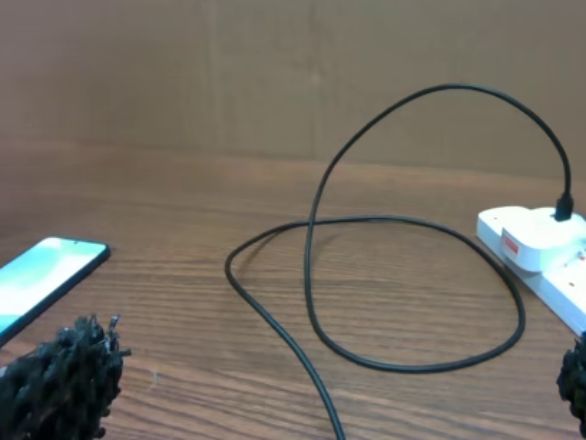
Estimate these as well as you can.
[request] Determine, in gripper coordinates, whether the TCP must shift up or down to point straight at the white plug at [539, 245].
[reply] down
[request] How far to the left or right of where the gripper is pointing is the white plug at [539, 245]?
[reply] right by 14.8 centimeters
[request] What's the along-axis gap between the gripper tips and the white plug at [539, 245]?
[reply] approximately 24.6 centimeters
